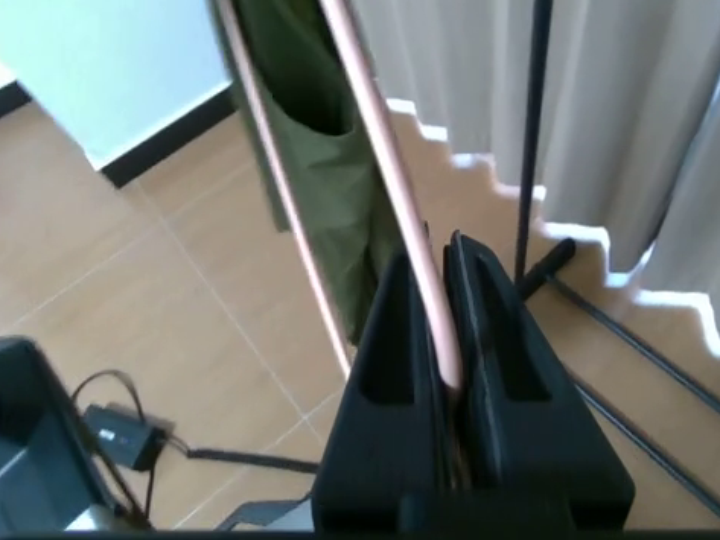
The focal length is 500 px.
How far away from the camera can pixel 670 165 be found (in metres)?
0.793

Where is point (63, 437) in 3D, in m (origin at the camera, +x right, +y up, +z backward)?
(-0.250, -0.142, -0.439)

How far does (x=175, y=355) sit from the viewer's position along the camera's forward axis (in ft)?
4.344

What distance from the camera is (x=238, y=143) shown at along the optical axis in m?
1.675

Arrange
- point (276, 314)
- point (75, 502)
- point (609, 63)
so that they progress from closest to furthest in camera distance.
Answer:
point (75, 502), point (609, 63), point (276, 314)

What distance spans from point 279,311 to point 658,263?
2.955 feet

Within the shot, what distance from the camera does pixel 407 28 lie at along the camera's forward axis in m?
1.211

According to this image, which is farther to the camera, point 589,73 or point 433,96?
point 433,96

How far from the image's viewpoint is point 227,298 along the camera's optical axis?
1.371 m

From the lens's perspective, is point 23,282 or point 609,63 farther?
point 23,282

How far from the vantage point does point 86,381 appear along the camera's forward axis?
1.358 meters

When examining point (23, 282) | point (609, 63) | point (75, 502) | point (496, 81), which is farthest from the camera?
point (23, 282)

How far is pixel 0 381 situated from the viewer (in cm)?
46.7

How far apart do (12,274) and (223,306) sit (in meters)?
0.788

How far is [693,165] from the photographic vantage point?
75.7 cm

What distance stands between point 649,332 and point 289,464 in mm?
842

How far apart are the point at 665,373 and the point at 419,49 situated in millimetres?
948

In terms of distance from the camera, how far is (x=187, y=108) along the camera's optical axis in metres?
1.725

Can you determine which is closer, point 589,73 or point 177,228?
point 589,73

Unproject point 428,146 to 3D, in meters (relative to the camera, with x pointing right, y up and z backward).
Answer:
(0.210, 0.379, -1.509)

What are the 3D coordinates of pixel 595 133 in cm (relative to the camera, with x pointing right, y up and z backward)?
(46.7, 27.2, -94.3)

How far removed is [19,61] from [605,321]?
164.5 centimetres

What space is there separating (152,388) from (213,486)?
1.048 feet
